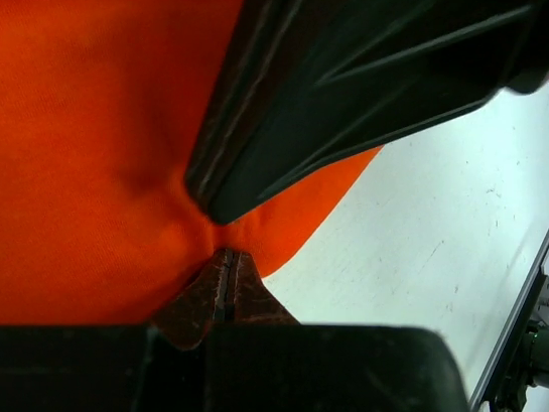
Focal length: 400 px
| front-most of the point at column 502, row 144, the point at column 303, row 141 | point at column 303, row 141 |
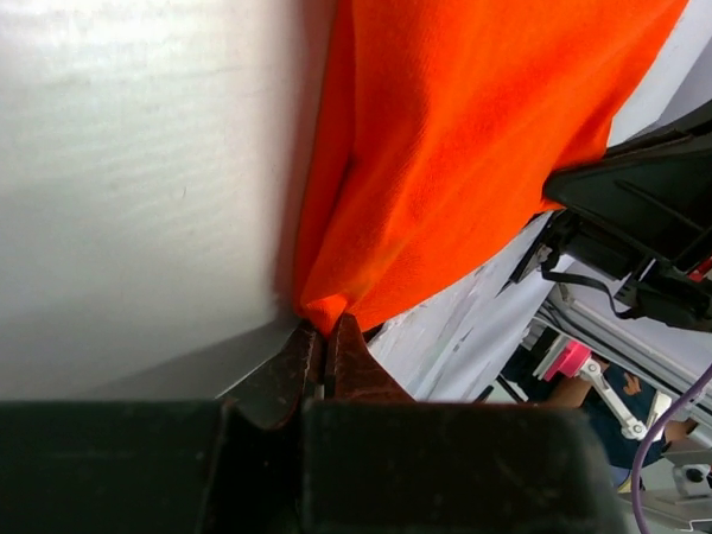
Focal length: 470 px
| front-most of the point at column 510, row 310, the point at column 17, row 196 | point at column 17, row 196 |
